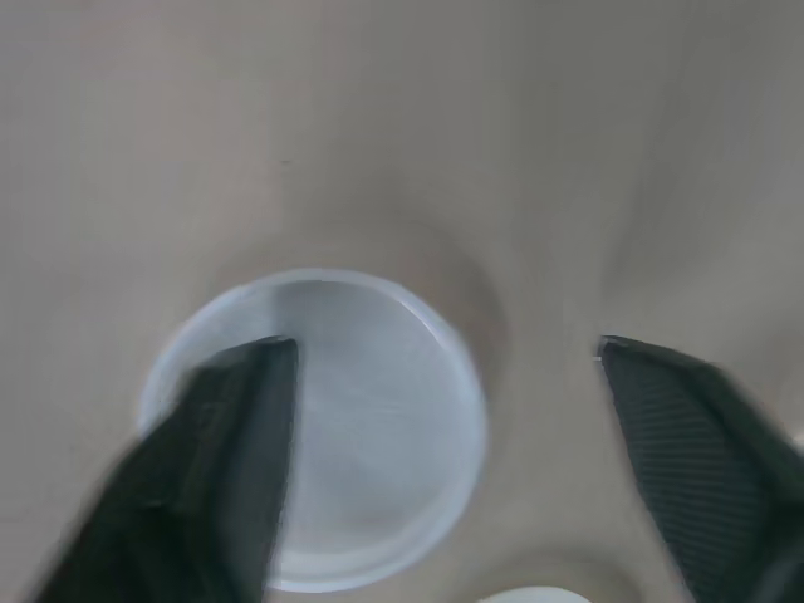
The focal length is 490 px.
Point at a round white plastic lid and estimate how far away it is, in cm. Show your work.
Pixel: (390, 446)
Endpoints: (225, 293), (435, 544)
Size in the image = sqrt((435 - 225)^2 + (544 - 293)^2) = 327 px
Actual size ≈ 7.0 cm
Distance from the camera = focal length * actual size / size in the image = 490 * 7.0 / 327 = 10.5 cm
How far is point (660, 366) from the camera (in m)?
0.078
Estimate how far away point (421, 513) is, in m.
0.105
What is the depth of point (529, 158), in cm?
10.2
